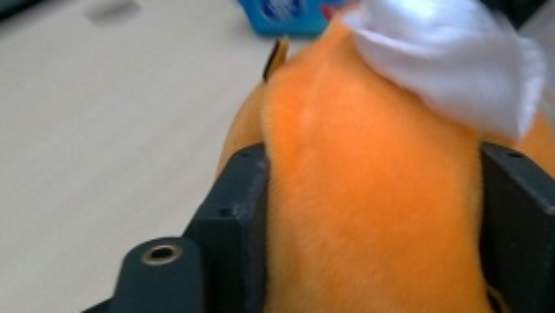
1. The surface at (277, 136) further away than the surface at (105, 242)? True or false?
false
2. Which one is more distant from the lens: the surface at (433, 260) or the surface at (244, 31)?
the surface at (244, 31)
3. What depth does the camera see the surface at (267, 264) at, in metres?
0.082 m
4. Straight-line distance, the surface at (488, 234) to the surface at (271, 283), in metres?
0.044 m
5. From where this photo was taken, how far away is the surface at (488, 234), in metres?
0.084 m
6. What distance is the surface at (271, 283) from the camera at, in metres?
0.082 m
